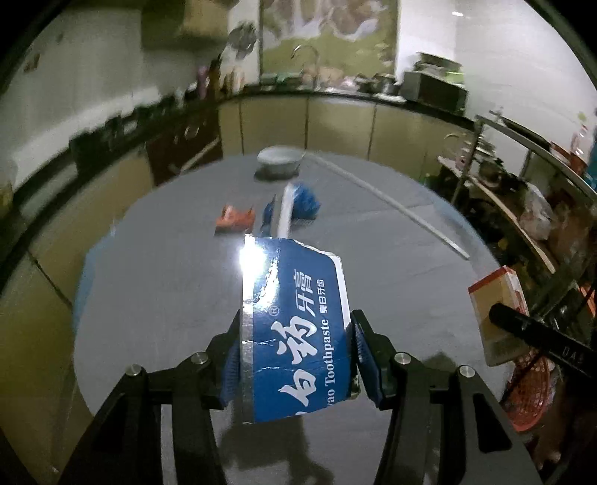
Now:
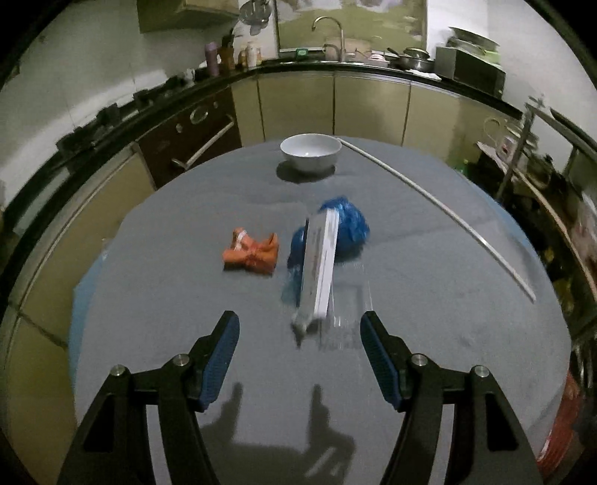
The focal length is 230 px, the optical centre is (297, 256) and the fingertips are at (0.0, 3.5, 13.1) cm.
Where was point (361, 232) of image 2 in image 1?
[312, 204]
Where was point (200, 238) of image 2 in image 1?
[196, 216]
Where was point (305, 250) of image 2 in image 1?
[272, 214]
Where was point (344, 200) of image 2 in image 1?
[301, 184]
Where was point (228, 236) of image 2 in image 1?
[218, 214]
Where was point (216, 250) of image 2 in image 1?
[209, 223]
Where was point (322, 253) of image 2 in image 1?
[281, 212]
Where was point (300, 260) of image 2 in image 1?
[268, 221]
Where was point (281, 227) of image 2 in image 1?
[257, 207]
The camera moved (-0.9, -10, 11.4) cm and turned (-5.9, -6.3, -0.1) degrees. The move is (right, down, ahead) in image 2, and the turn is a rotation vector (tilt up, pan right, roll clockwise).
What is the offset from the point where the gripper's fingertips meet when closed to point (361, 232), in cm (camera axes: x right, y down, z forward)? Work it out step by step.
Same point in image 1: (312, 204)
Lens distortion: small
Corrected for the turn = (312, 204) rotated by (5.9, 6.3, 0.1) degrees = (339, 178)
Disparity in y = 178 - 232 = -54 px
Pixels from centre = 178 - 256 = -78 px
Depth = (focal length * move down - pixels from centre * move ahead) / disparity = (230 * (-10) - (-78) * 11.4) / (-54) = (-2300 - (-889.2)) / (-54) = -1410.8 / (-54) = 26.1 cm
Right of the camera: about 7.5 cm
Down from the camera: about -2.8 cm
From the fingertips = (right, down, depth) - fingertips = (7.5, -2.8, 26.1) - (0.0, 3.5, 13.1) = (7.5, -6.3, 13.0) cm
Is that point where the fingertips would close? no
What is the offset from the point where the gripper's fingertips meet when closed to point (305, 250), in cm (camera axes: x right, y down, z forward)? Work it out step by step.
Same point in image 1: (272, 214)
Lens distortion: small
Corrected for the turn = (272, 214) rotated by (5.9, 6.3, 0.1) degrees = (297, 189)
Disparity in y = 189 - 250 = -61 px
Pixels from centre = 189 - 256 = -67 px
Depth = (focal length * move down - pixels from centre * move ahead) / disparity = (230 * (-10) - (-67) * 11.4) / (-61) = (-2300 - (-763.8)) / (-61) = -1536.2 / (-61) = 25.2 cm
Right of the camera = (x - centre x) * depth / focal length = (305 - 297) * 25.2 / 230 = 0.9 cm
Down from the camera = (y - centre y) * depth / focal length = (250 - 256) * 25.2 / 230 = -0.7 cm
From the fingertips = (right, down, depth) - fingertips = (0.9, -0.7, 25.2) - (0.0, 3.5, 13.1) = (0.9, -4.2, 12.1) cm
Is that point where the fingertips would close? no
